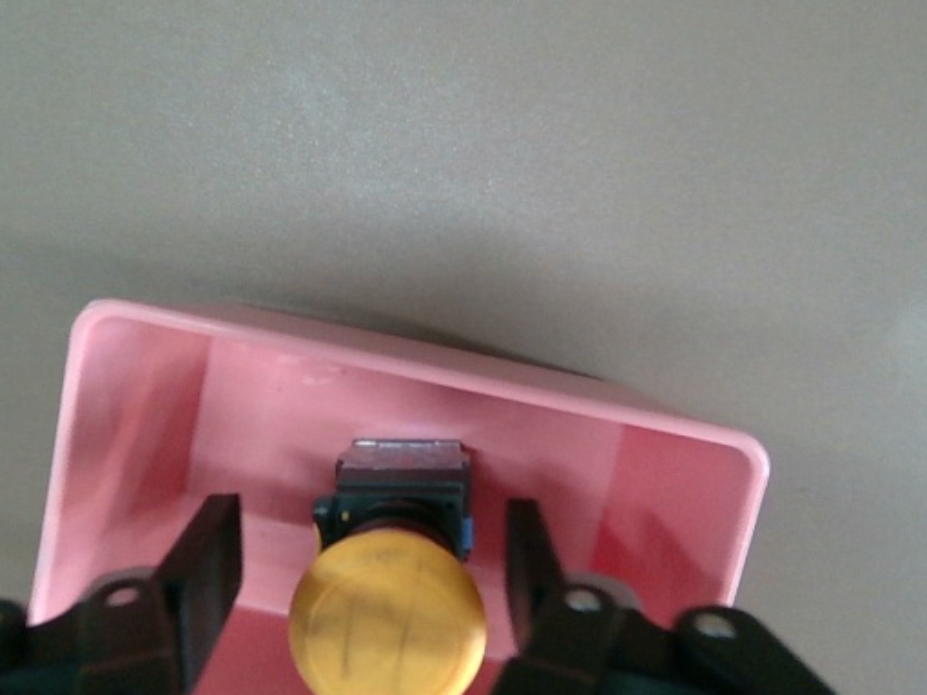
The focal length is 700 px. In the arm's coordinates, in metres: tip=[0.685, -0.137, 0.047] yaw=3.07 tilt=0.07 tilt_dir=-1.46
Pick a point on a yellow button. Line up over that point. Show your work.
Yellow button: pixel (389, 623)
Where the gripper would land: (377, 534)
Error right in the picture ≈ 0.004 m
Error up in the picture ≈ -0.004 m
Picture right, in the arm's axes = (cos(yaw), sin(yaw)) = (cos(3.07), sin(3.07)) = (-0.997, 0.072)
Picture up, in the arm's axes = (-sin(yaw), cos(yaw)) = (-0.072, -0.997)
Move = error right × picture right + error up × picture up = 0.004 × (-0.997, 0.072) + (-0.004) × (-0.072, -0.997) = (-0.004, 0.004) m
Goal = tip + move = (0.685, -0.137) + (-0.004, 0.004) = (0.681, -0.133) m
Length of the move = √((-0.004)² + 0.004²) = 0.006 m
Lined up already (within 0.02 m)? 0.006 < 0.02, so yes
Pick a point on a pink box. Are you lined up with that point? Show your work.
Pink box: pixel (385, 351)
Where the gripper would land: (377, 534)
Error right in the picture ≈ 0.003 m
Error up in the picture ≈ 0.044 m
Picture right, in the arm's axes = (cos(yaw), sin(yaw)) = (cos(3.07), sin(3.07)) = (-0.997, 0.072)
Picture up, in the arm's axes = (-sin(yaw), cos(yaw)) = (-0.072, -0.997)
Move = error right × picture right + error up × picture up = 0.003 × (-0.997, 0.072) + 0.044 × (-0.072, -0.997) = (-0.006, -0.044) m
Goal = tip + move = (0.685, -0.137) + (-0.006, -0.044) = (0.679, -0.181) m
Length of the move = √((-0.006)² + (-0.044)²) = 0.044 m
Lined up (within 0.02 m)? 0.044 ≥ 0.02, so no
